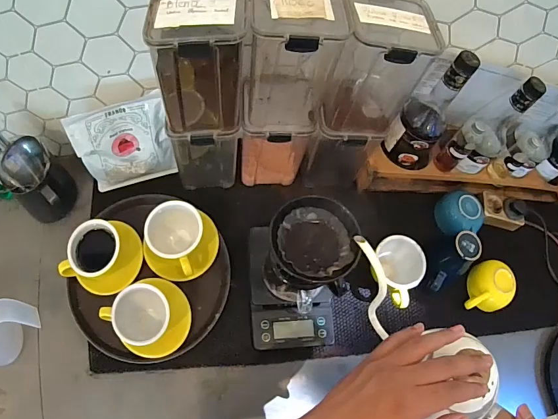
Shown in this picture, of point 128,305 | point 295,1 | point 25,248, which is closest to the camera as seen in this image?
point 295,1

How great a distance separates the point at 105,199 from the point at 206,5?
41.8cm

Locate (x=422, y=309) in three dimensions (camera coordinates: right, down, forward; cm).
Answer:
(24.8, 16.6, 65.1)

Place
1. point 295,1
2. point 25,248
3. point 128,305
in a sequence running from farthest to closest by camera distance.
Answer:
point 25,248 → point 128,305 → point 295,1

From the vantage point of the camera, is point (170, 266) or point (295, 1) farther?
point (170, 266)

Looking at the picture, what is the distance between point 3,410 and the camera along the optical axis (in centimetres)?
50.0

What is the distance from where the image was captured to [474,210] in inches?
27.02

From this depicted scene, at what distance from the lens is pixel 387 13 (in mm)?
413

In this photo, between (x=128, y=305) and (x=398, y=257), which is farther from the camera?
(x=398, y=257)

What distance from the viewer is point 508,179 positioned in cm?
70.4

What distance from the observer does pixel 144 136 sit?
59.5cm

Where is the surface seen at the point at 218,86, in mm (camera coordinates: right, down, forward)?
(-69, -143, 447)

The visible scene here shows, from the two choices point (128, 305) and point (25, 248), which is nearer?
point (128, 305)

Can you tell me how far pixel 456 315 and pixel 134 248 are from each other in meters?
0.568

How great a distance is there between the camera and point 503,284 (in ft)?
2.086

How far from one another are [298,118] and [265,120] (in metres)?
0.046

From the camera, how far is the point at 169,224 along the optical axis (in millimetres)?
652

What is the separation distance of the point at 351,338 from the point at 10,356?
58.2 centimetres

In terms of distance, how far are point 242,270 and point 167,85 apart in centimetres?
31.9

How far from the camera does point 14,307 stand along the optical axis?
1.676 ft

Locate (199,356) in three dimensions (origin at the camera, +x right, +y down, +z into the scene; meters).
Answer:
(-0.125, 0.221, 0.586)

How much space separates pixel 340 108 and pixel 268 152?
0.533ft

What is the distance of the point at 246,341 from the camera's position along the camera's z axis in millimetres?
595
